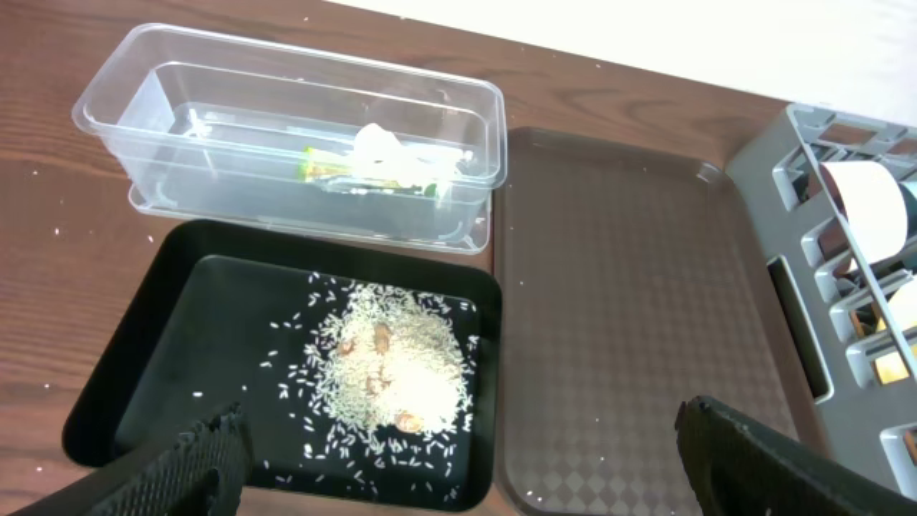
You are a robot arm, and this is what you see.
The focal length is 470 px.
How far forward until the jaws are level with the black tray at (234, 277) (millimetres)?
273 mm
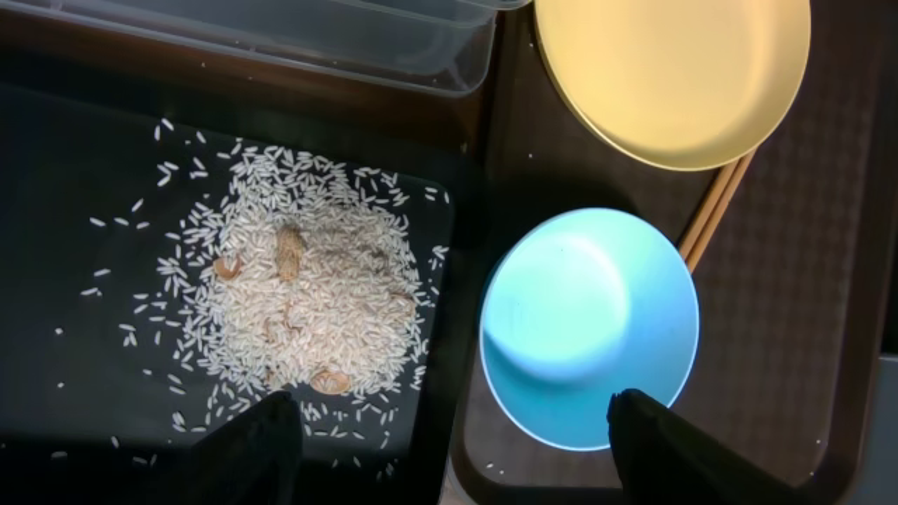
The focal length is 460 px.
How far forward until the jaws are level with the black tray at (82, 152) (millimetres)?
137 mm
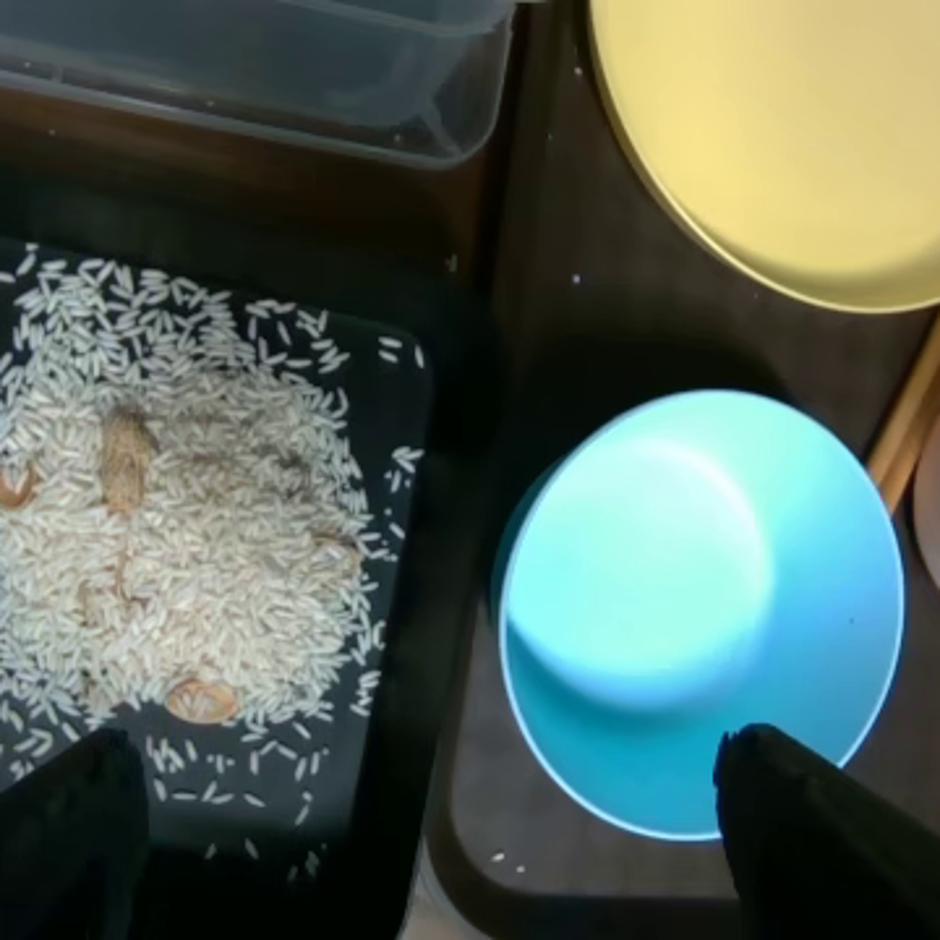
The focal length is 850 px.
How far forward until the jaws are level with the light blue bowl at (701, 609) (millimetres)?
151 mm
